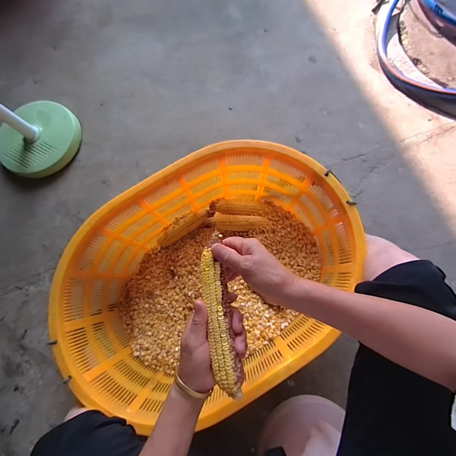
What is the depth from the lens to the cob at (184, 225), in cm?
70.5
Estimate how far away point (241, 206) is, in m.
0.70
